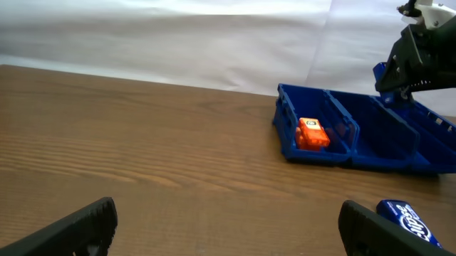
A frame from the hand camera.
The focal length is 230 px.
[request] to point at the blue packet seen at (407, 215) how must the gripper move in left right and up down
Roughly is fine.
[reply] 22 centimeters to the right and 15 centimeters down should do it.
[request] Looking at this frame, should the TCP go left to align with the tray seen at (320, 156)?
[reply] No.
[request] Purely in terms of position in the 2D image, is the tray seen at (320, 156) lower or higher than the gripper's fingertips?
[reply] In the 2D image, the tray seen at (320, 156) appears higher than the gripper's fingertips.
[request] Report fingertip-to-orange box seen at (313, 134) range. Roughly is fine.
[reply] About 33 centimeters from the orange box seen at (313, 134).
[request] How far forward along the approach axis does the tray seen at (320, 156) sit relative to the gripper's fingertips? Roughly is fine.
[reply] Approx. 25 centimeters.
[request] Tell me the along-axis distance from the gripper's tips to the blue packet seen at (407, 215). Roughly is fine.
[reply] Close to 15 centimeters.
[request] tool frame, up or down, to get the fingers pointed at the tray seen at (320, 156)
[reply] In the tool frame, the vertical direction toward the tray seen at (320, 156) is down.
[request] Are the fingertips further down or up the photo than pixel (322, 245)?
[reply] In the photo, the fingertips appear further up.
